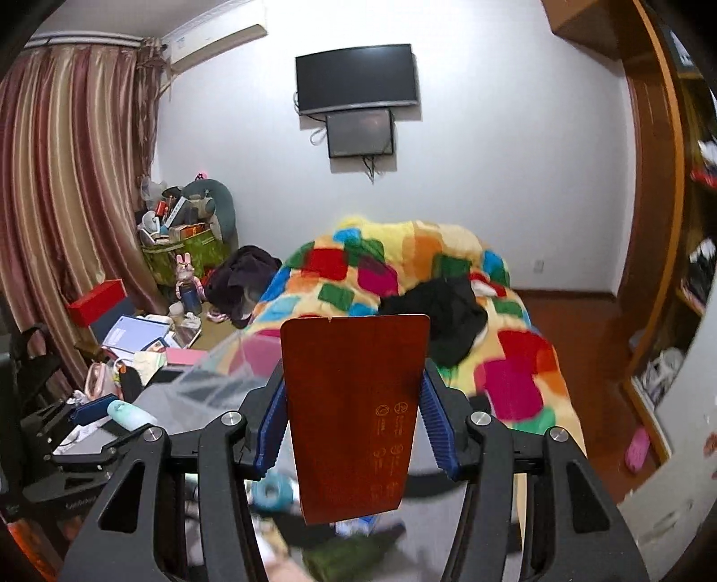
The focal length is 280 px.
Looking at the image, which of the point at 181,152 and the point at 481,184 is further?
the point at 181,152

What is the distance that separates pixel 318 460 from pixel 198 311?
123.8cm

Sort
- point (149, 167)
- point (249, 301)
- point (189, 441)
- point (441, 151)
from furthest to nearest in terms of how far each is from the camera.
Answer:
point (149, 167), point (441, 151), point (249, 301), point (189, 441)

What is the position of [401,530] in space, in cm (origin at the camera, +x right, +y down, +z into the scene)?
(4.5, 21.4, 18.3)

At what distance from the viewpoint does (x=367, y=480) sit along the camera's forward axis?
10.7cm

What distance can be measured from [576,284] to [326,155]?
2.092m

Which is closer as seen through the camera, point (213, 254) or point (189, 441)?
point (189, 441)

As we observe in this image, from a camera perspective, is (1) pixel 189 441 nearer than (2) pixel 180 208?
Yes

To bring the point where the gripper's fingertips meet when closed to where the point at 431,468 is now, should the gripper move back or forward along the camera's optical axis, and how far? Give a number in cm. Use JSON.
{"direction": "forward", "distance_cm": 11.9}

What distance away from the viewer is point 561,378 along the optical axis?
471 millimetres

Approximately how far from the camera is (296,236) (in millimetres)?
1881

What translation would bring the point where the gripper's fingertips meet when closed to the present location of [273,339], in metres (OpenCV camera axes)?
(-0.115, 0.024, 0.255)

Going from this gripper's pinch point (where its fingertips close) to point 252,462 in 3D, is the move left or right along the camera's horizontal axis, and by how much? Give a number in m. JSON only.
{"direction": "left", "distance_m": 0.027}

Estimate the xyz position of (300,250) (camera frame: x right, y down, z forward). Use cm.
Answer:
(-18.6, -16.7, 96.8)

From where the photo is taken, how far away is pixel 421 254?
2.960ft

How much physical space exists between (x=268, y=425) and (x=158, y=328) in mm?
1013

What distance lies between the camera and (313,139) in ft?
5.087

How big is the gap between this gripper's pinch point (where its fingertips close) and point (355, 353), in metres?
0.034

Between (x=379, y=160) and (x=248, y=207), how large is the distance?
0.966 m

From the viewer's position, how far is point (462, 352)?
0.605 m

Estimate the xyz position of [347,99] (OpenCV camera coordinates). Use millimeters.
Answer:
(-33, -1176, 1344)

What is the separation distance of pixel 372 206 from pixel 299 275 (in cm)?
100.4

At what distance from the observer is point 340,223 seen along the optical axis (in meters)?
1.796

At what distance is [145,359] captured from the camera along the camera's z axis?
0.685 m

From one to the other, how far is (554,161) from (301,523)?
208.4 centimetres

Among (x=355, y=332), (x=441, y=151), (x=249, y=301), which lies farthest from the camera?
(x=441, y=151)

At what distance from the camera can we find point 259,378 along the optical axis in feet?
1.336
